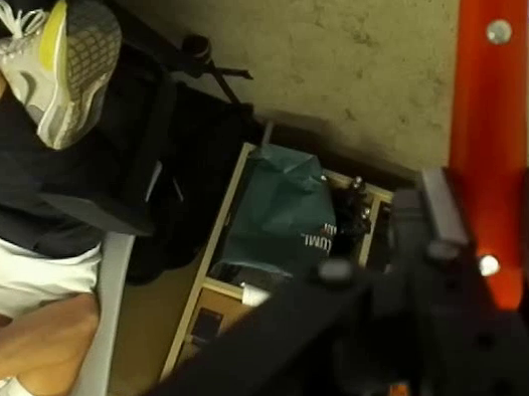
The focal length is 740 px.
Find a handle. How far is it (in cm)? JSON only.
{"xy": [491, 65], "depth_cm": 15.5}
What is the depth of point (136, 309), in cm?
163.4
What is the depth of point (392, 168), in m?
1.87
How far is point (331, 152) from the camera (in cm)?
188.5
